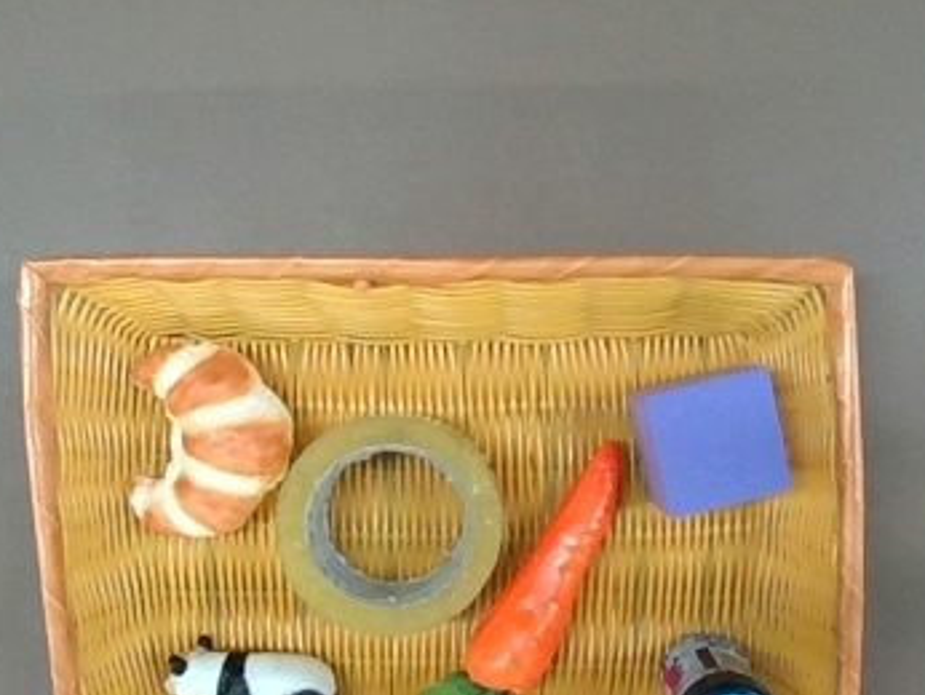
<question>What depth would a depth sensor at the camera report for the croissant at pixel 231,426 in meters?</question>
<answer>0.504</answer>
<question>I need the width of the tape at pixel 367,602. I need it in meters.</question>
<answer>0.110</answer>
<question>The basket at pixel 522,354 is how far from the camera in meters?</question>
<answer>0.548</answer>
